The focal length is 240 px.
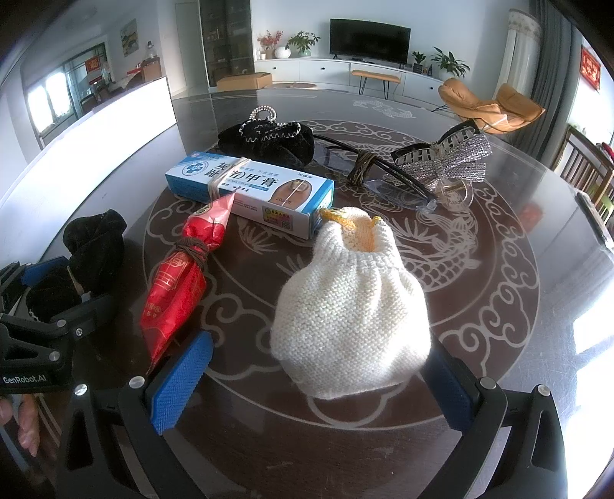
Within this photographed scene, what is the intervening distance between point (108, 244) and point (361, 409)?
191 mm

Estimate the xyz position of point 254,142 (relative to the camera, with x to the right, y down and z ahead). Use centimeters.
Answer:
(-4.9, -10.4, 18.2)

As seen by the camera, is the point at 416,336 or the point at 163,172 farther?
the point at 163,172

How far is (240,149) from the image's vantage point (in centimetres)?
19.0

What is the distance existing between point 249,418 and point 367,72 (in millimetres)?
2809

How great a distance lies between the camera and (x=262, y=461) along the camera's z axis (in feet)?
0.265

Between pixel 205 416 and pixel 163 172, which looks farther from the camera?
pixel 163 172

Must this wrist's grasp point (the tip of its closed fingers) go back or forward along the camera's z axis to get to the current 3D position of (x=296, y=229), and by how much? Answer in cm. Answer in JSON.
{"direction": "forward", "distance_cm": 2.5}

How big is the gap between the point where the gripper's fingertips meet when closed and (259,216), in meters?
0.085

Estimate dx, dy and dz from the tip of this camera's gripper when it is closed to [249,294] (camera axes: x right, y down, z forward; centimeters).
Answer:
(-3.7, -1.8, 0.6)

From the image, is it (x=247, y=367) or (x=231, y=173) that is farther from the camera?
(x=231, y=173)

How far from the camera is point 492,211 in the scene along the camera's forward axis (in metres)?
0.187

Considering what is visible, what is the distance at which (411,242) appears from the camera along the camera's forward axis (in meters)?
0.159

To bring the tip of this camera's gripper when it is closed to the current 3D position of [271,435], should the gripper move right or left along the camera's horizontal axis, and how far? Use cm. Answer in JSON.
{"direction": "left", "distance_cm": 2.0}

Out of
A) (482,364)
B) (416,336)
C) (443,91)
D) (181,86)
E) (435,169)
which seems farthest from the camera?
(181,86)

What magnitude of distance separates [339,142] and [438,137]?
21.5 cm

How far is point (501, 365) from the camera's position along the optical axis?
0.334ft

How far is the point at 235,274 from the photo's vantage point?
0.143 metres

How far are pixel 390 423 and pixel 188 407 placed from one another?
0.102 metres

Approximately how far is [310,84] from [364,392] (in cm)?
298.1

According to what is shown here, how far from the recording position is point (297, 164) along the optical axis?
0.595ft

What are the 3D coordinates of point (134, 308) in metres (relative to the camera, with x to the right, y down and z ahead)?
(-0.120, 0.030, 0.125)

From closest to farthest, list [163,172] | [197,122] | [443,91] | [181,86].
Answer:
[163,172], [197,122], [443,91], [181,86]

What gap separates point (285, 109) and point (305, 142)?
0.227 m

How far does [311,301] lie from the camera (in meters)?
0.083

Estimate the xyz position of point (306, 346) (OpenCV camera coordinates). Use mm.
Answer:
(-2, 29, 79)

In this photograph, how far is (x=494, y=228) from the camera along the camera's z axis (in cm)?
17.2
